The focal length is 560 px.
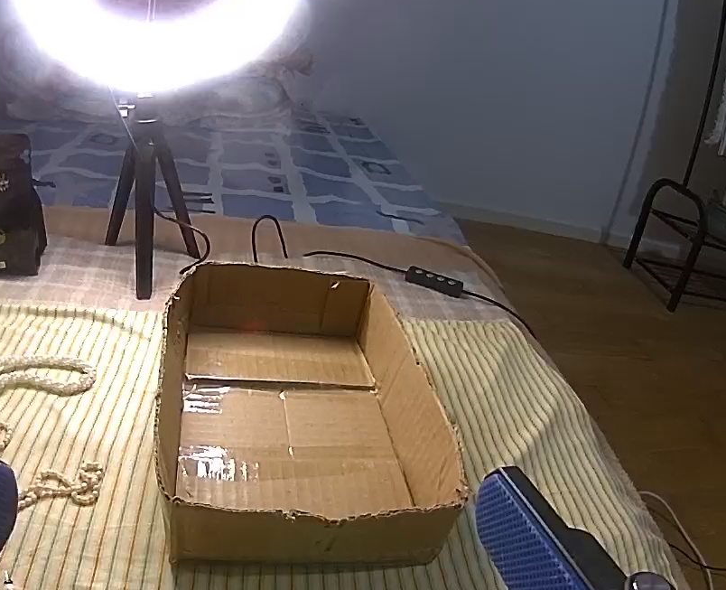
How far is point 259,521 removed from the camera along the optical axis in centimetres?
25.2

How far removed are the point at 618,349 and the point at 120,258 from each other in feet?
4.287

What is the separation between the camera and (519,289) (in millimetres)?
1613

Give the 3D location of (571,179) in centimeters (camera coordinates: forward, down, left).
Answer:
(208.4, -44.9, -84.6)

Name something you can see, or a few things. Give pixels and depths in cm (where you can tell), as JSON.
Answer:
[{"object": "ring light tripod", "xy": [144, 223]}, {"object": "cardboard box", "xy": [301, 530], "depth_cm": 26.0}]

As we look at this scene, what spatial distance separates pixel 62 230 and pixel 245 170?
45.1 centimetres

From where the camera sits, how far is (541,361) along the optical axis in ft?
1.794

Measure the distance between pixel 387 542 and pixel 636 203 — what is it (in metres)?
2.286

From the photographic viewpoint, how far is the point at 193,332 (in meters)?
0.467

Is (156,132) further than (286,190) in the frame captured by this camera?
No

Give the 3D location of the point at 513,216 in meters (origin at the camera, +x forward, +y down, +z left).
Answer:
(2.126, -0.303, -0.600)

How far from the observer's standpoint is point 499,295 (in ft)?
2.333

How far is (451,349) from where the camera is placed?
53.8 cm

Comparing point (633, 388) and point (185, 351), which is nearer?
point (185, 351)

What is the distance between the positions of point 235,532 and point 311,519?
4.0cm

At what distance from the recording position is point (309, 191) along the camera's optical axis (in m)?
0.957

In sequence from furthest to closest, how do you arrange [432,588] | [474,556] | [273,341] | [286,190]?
[286,190]
[273,341]
[474,556]
[432,588]

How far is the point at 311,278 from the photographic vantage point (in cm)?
48.9
